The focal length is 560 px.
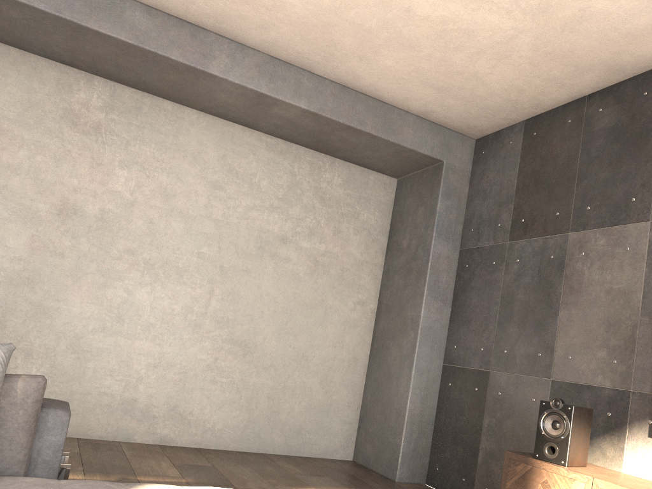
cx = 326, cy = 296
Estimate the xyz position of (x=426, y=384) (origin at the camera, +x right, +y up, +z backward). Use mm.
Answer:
(855, -747, -4762)

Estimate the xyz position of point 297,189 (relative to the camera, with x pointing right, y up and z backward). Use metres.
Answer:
(-0.26, 0.96, -5.09)

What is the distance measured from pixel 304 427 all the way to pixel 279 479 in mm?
1066

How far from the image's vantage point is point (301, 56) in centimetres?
415

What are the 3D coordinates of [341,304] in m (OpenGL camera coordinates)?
(0.15, -0.07, -5.26)

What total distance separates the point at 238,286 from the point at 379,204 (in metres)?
1.63

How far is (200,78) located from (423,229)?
2222 mm

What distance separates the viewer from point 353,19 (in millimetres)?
3589

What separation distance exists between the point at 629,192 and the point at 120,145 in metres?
3.68

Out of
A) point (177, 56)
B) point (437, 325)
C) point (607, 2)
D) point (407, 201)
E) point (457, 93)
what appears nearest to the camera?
point (607, 2)

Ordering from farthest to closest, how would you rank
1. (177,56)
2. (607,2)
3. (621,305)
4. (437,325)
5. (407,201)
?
1. (407,201)
2. (437,325)
3. (177,56)
4. (621,305)
5. (607,2)

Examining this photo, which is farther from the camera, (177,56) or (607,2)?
(177,56)

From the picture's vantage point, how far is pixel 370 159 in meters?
5.15

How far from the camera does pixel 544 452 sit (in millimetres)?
3128

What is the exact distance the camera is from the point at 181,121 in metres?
4.64

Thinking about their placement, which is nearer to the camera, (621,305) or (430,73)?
(621,305)

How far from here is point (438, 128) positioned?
16.0ft

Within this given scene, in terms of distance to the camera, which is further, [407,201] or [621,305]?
[407,201]

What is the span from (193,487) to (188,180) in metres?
3.13

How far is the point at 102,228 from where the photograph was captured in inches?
171

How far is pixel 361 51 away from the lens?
12.9ft

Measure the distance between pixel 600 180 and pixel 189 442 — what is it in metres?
3.66

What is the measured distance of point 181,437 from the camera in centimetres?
458
